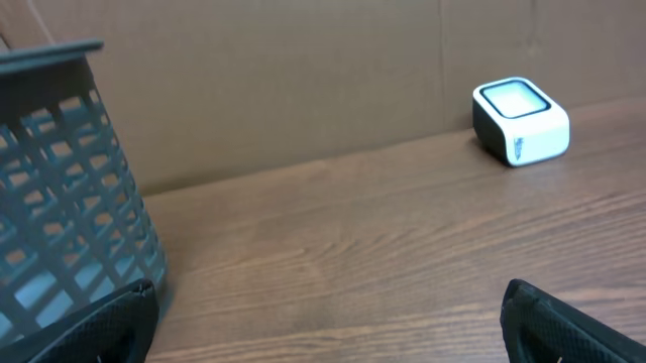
Taking point (x=75, y=173) as the reference, how far behind it is point (x=160, y=284) in depth in cm? 10.6 cm.
I need to know if point (x=403, y=151) is closer than 41 cm to the camera. True or false? False.
Which object has the greater depth, point (x=295, y=284) or point (x=489, y=175)? Point (x=489, y=175).
distance camera point (x=18, y=136)
(Unit: cm) 21.3 cm.
Camera distance of point (x=44, y=267) in cm? 22.3 cm.
